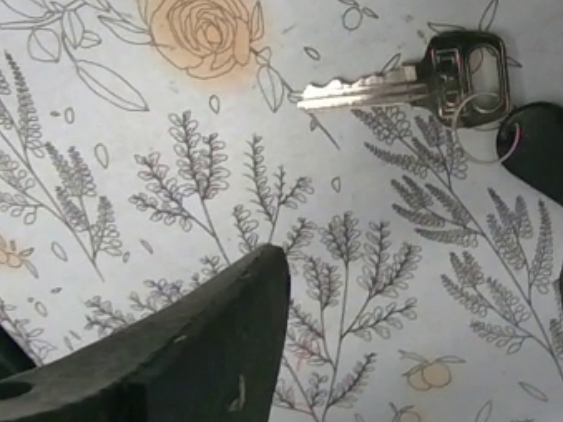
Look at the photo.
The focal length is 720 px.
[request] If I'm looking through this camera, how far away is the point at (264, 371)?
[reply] 12.9 centimeters
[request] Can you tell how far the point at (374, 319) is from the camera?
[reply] 21.1 centimeters
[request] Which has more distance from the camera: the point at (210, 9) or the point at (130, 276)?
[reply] The point at (130, 276)
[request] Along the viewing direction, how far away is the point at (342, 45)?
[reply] 17.4 centimeters
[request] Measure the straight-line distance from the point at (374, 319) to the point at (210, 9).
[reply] 9.8 centimeters
